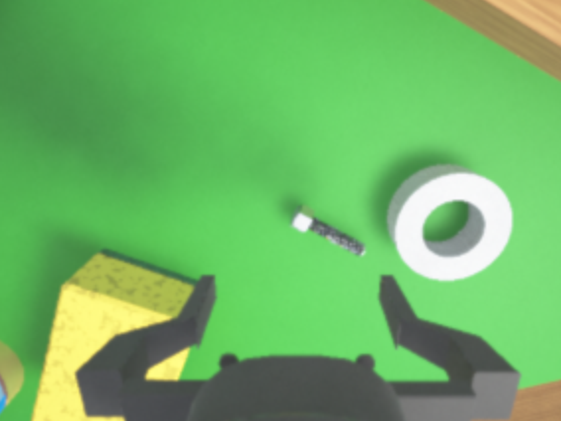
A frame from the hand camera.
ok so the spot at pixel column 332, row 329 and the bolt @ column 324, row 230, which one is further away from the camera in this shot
the spot at pixel column 332, row 329
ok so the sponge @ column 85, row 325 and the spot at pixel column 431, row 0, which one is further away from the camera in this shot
the sponge @ column 85, row 325
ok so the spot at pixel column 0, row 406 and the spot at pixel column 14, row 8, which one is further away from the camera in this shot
the spot at pixel column 0, row 406
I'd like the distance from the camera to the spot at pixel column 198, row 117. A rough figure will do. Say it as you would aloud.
nineteen centimetres
